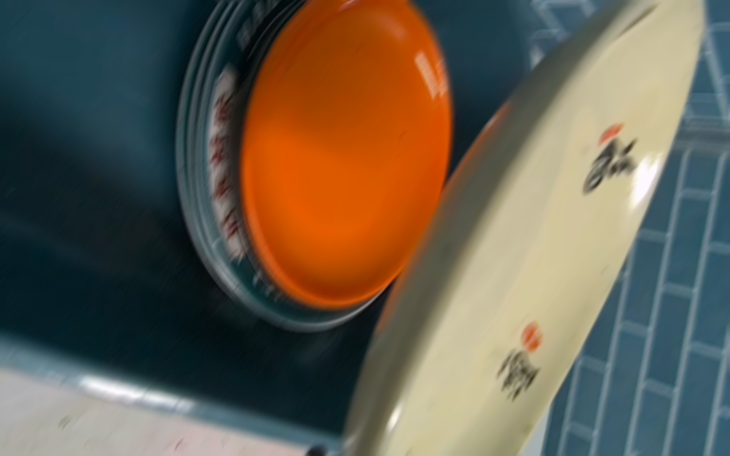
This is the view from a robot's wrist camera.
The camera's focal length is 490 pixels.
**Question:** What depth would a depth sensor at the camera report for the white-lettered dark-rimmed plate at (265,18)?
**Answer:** The white-lettered dark-rimmed plate at (265,18) lies at roughly 7.7 inches from the camera.

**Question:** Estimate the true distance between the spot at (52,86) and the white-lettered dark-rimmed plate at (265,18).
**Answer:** The vector from the spot at (52,86) to the white-lettered dark-rimmed plate at (265,18) has a length of 3.3 inches.

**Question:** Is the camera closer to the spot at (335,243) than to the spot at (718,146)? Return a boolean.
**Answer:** true

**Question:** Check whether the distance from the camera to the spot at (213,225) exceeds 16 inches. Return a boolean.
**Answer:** false

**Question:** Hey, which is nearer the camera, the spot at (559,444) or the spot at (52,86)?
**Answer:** Weighing the spot at (559,444) against the spot at (52,86) for camera distance, the nearer is the spot at (52,86).

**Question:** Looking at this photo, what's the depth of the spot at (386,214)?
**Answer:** From the lens, the spot at (386,214) is about 10.9 inches away.

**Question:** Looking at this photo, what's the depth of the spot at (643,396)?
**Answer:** The spot at (643,396) appears at a camera distance of 28.0 inches.

